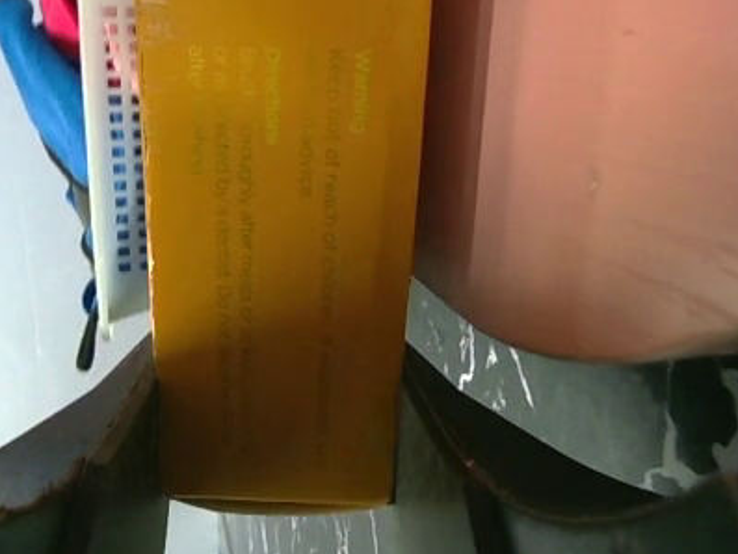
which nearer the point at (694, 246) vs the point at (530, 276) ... point at (694, 246)
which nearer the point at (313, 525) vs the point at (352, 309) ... point at (352, 309)
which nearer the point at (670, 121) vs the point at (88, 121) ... point at (670, 121)
